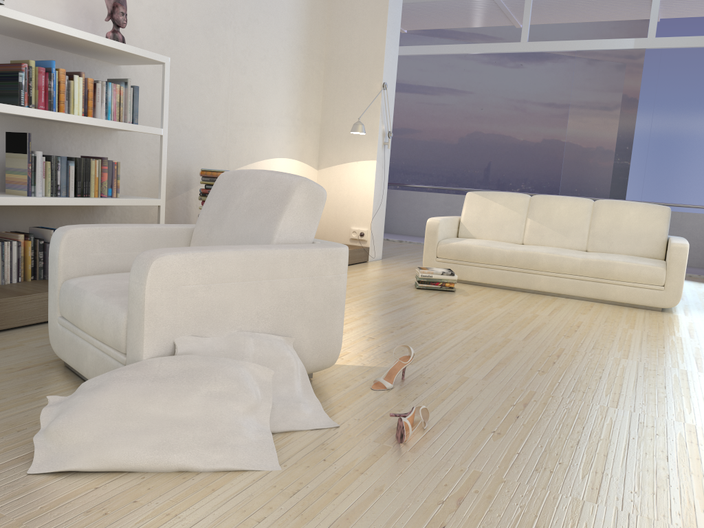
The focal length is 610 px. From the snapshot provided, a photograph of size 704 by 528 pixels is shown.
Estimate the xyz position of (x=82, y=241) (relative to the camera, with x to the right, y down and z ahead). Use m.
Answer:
(-1.10, -0.09, 2.49)

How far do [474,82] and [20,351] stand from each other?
39.8 feet

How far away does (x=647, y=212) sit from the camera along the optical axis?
542cm

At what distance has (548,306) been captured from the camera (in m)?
4.73

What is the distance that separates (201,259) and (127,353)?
15.3 inches

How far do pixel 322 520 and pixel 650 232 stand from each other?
4.78m

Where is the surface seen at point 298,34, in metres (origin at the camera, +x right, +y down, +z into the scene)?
(-0.54, -2.30, 6.11)

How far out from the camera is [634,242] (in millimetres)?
5386

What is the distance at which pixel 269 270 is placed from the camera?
86.0 inches

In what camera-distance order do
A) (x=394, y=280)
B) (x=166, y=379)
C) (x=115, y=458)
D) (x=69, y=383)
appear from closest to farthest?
(x=115, y=458)
(x=166, y=379)
(x=69, y=383)
(x=394, y=280)

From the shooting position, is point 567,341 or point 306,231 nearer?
point 306,231

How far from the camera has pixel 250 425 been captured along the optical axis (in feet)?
6.05

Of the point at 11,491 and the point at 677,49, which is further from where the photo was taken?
the point at 677,49

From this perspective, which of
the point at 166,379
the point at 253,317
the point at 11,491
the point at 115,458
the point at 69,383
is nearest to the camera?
the point at 11,491

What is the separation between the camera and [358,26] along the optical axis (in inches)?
253

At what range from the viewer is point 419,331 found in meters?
3.57

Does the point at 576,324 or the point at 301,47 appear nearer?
the point at 576,324

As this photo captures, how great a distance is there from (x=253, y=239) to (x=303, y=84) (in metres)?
4.25

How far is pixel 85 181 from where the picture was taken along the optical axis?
3.61m

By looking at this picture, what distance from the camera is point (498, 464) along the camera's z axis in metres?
1.90

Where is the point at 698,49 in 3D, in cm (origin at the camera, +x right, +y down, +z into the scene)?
(414, -256, 728)

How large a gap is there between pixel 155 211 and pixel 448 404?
311 cm

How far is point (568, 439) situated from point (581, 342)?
1.61m
